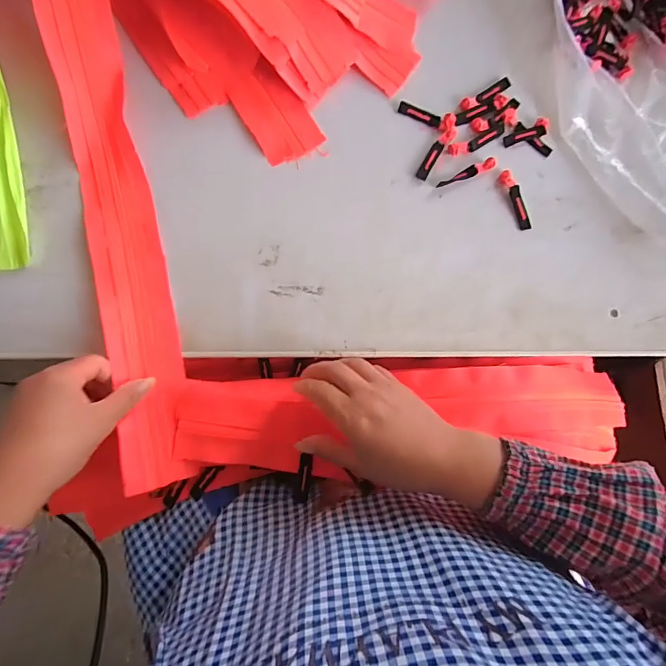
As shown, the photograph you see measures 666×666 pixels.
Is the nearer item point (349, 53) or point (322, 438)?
point (322, 438)

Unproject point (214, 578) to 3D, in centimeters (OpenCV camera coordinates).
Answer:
(-9.2, 19.0, 32.1)

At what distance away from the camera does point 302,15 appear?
0.40 metres

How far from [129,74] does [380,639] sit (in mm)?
513

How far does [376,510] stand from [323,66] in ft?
1.41

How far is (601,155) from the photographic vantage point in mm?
436

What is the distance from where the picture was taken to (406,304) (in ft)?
1.36

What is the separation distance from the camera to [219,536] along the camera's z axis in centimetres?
35.7

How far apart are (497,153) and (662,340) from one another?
262 millimetres

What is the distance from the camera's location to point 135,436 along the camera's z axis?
360 millimetres

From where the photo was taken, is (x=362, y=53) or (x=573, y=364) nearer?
(x=362, y=53)

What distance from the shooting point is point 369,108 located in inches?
17.18

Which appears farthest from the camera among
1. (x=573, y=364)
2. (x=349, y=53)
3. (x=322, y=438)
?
(x=573, y=364)

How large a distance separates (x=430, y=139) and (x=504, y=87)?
10.8 cm

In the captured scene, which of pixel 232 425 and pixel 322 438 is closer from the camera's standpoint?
pixel 322 438

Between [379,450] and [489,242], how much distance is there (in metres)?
0.25

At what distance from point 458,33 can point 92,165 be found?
1.370 feet

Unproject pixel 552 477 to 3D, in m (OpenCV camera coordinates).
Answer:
(0.155, 0.102, 0.293)

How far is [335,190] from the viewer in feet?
1.40

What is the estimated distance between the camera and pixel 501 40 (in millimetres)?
464

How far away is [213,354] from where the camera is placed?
1.286ft

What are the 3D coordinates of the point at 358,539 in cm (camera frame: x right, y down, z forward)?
(1.9, 15.5, 31.1)

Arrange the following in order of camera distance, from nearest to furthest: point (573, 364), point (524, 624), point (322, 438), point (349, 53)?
1. point (524, 624)
2. point (322, 438)
3. point (349, 53)
4. point (573, 364)
